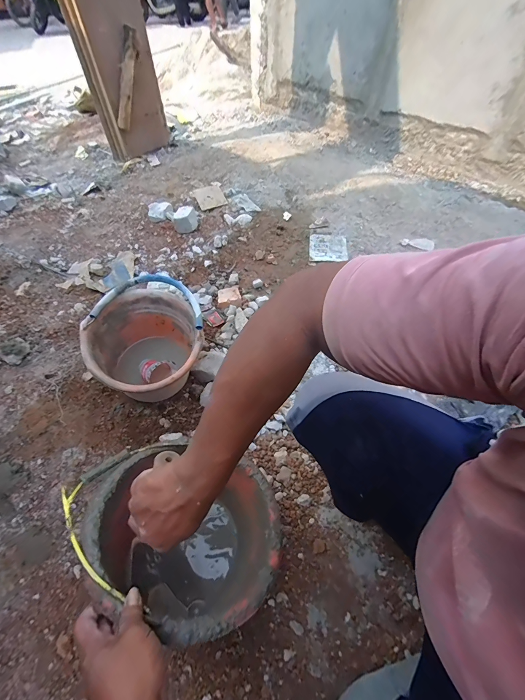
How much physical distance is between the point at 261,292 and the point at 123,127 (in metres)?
1.638

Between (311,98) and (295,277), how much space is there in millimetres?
2568

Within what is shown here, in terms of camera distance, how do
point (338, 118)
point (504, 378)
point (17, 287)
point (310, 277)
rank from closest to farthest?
point (504, 378)
point (310, 277)
point (17, 287)
point (338, 118)

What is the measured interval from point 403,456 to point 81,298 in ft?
3.671

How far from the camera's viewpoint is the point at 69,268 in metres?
1.185

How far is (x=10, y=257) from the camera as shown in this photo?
1234 mm

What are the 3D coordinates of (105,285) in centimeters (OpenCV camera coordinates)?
(-56.8, -23.2, 106.4)

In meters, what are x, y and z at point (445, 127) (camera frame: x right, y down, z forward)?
(1.079, -1.306, 1.729)

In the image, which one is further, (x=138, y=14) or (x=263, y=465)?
(x=138, y=14)

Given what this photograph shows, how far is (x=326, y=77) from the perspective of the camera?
1983mm

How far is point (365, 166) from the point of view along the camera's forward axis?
1769 mm

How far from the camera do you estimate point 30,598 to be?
1.781 ft

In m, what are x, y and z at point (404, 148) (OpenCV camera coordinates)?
(0.912, -1.297, 1.893)

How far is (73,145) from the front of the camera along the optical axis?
214.6 cm

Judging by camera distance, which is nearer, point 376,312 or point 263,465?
point 376,312

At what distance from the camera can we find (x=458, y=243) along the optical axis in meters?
1.338

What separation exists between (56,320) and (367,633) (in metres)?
1.166

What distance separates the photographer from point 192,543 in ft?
1.878

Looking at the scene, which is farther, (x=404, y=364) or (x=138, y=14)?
(x=138, y=14)

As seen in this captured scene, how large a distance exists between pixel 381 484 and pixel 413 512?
48mm

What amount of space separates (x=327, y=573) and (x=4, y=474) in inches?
28.95

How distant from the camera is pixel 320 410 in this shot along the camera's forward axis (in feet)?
1.298

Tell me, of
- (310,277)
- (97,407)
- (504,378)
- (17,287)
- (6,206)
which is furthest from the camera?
(6,206)
